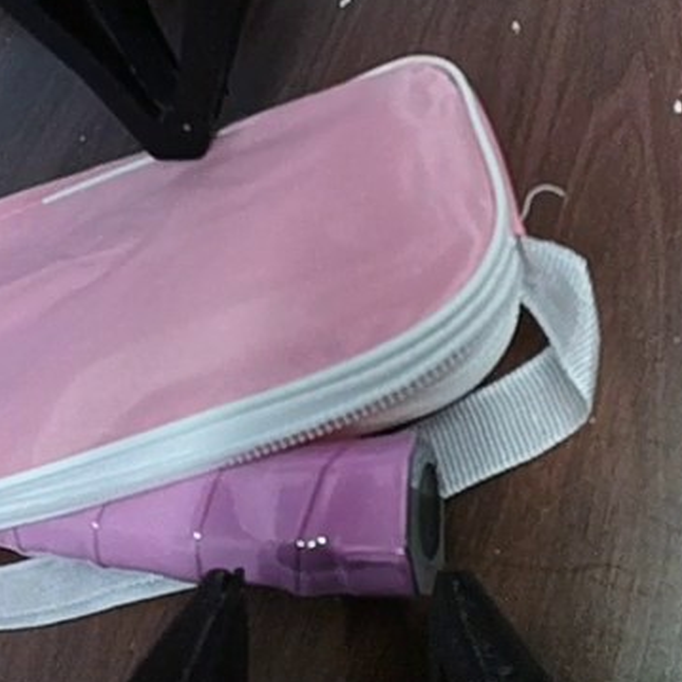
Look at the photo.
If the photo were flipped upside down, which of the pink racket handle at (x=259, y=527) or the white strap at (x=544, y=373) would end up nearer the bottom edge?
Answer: the white strap
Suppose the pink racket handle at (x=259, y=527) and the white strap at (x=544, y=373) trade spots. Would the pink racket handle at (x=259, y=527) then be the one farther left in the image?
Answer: no
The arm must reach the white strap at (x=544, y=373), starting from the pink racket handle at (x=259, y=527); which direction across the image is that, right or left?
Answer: right
